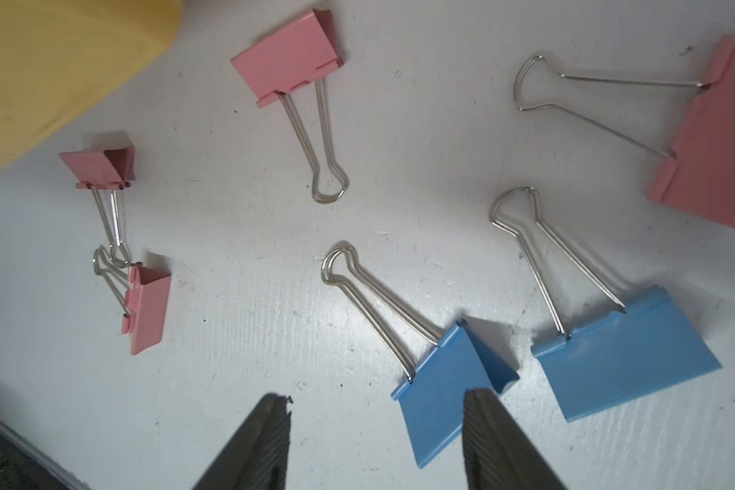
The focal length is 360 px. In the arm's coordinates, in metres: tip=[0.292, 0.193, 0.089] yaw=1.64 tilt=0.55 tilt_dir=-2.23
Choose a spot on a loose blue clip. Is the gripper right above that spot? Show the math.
Loose blue clip: pixel (442, 380)
Spot straight below the gripper: (428, 300)
Error right in the image ≈ 0.008 m
Error up in the image ≈ -0.030 m
Image right, in the arm's axes = (cos(yaw), sin(yaw)) = (cos(1.64), sin(1.64)) = (-0.069, 0.998)
Image up, in the arm's axes = (-sin(yaw), cos(yaw)) = (-0.998, -0.069)
Move = error right · image right + error up · image up = 0.008 · (-0.069, 0.998) + (-0.030) · (-0.998, -0.069) = (0.029, 0.010) m
New position = tip + move = (0.292, 0.193) + (0.029, 0.010) = (0.321, 0.203) m
Distance to move = √(0.029² + 0.010²) = 0.031 m
Lined up (within 0.02 m)? 0.031 ≥ 0.02, so no
